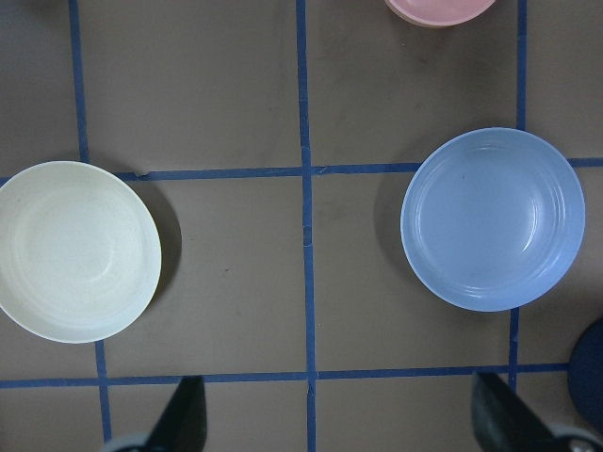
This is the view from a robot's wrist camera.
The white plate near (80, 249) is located 42.8 centimetres from the end effector's fingertips.
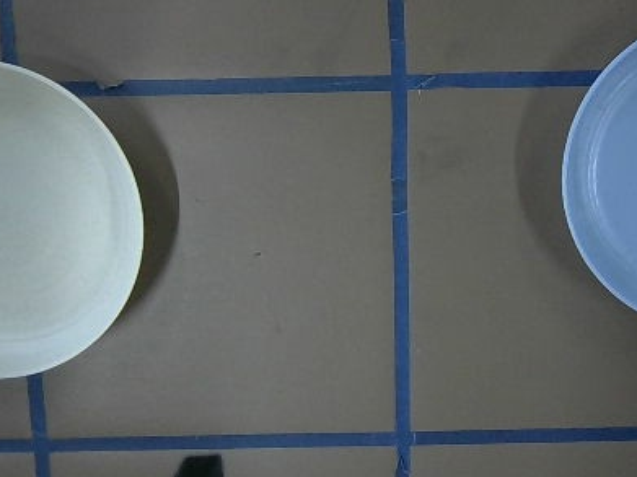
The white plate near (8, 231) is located 42.4 centimetres from the end effector's fingertips.
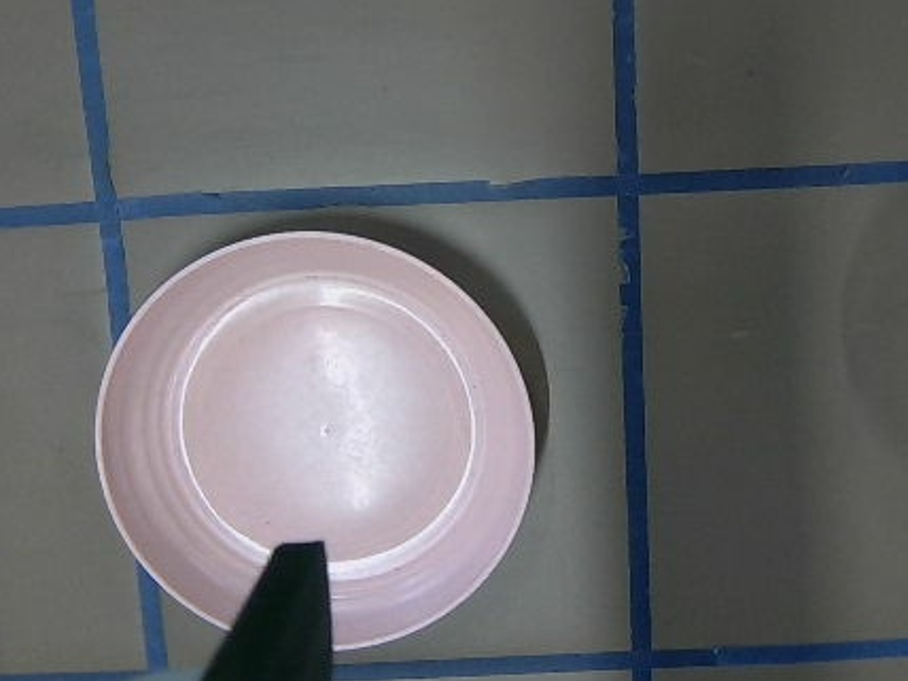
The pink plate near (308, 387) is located 34.0 centimetres from the end effector's fingertips.
